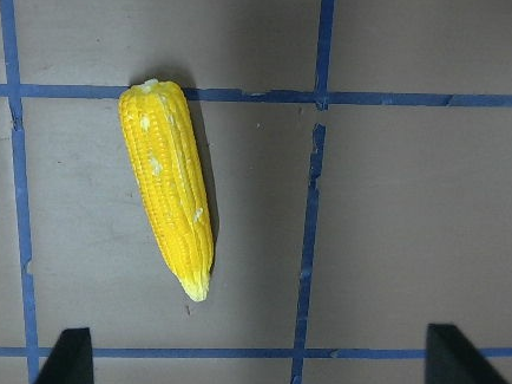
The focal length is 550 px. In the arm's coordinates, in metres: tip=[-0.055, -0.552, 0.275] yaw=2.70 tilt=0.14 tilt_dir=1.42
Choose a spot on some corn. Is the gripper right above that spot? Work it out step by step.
Corn: pixel (155, 117)
Going straight down, the gripper lands at: (215, 128)
Gap right in the picture ≈ -0.043 m
Gap up in the picture ≈ 0.019 m
Picture right, in the arm's axes = (cos(yaw), sin(yaw)) = (cos(2.70), sin(2.70)) = (-0.904, 0.427)
Picture up, in the arm's axes = (-sin(yaw), cos(yaw)) = (-0.427, -0.904)
Move = gap right * picture right + gap up * picture up = -0.043 * (-0.904, 0.427) + 0.019 * (-0.427, -0.904) = (0.031, -0.036) m
Target = tip + move = (-0.055, -0.552) + (0.031, -0.036) = (-0.024, -0.588) m
Distance to move = sqrt(0.031^2 + (-0.036)^2) = 0.048 m
Lined up (within 0.02 m)? 0.048 >= 0.02, so no
